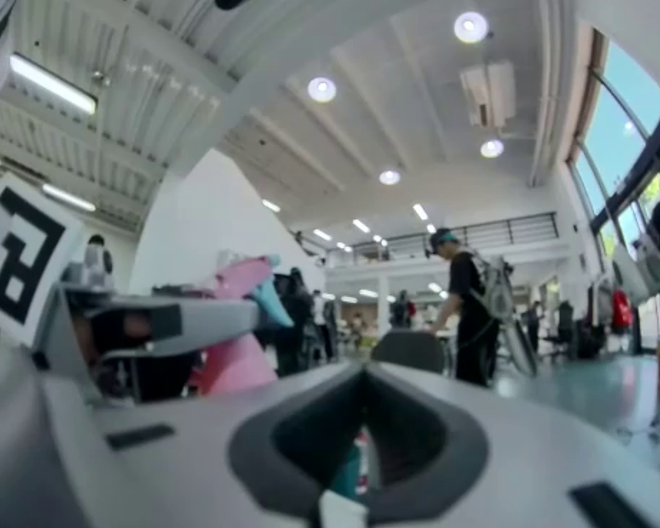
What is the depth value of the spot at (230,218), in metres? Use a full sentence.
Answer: From where the picture was taken, the spot at (230,218) is about 3.80 m away.
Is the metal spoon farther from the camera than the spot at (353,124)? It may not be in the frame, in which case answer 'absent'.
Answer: absent
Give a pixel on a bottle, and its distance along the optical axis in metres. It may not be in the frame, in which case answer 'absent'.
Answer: (238,366), 0.14 m
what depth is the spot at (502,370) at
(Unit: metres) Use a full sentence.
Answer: In camera coordinates, the spot at (502,370) has a depth of 2.80 m.
